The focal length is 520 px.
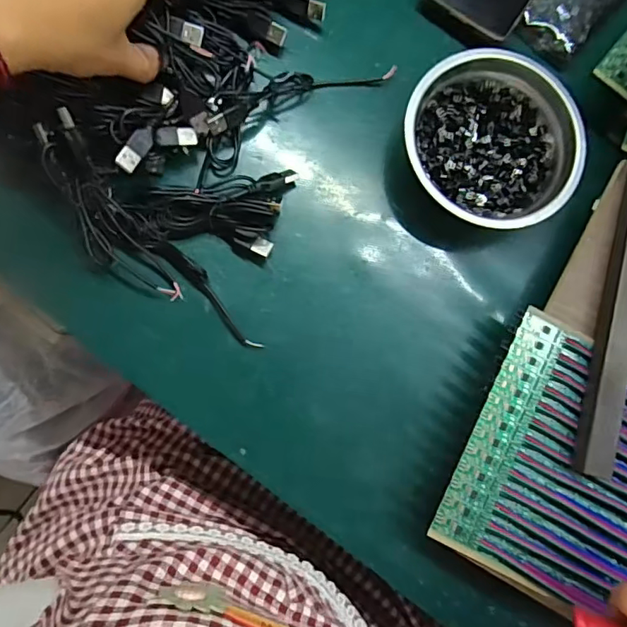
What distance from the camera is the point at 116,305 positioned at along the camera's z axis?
351mm

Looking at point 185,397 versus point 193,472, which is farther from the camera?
point 193,472

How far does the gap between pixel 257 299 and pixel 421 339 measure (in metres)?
0.121

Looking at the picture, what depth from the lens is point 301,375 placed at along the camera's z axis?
1.199ft

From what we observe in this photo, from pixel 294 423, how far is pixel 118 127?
0.742ft

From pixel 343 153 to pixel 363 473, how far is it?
234mm

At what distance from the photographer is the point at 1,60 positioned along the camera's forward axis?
0.819ft

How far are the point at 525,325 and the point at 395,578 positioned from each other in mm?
194

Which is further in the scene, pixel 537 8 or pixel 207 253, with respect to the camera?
pixel 537 8

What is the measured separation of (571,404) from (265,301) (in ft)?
0.721

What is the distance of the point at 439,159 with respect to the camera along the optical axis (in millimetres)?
376

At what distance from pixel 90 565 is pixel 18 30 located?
291 mm

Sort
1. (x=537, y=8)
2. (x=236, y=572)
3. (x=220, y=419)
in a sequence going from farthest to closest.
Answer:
1. (x=537, y=8)
2. (x=220, y=419)
3. (x=236, y=572)

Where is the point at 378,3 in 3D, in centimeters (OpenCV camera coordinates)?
(5.1, -24.4, 41.2)

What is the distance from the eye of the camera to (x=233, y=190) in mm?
364

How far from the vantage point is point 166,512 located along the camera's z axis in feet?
1.392

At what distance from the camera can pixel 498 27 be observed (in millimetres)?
397

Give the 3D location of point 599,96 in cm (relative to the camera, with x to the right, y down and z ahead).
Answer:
(22.3, -16.9, 40.8)

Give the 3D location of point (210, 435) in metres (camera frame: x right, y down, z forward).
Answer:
(-0.069, 0.082, 0.352)

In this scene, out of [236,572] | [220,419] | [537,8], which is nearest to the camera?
[236,572]

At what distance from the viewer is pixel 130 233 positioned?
13.80 inches

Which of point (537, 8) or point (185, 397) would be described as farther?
point (537, 8)

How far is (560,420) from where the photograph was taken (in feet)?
1.149
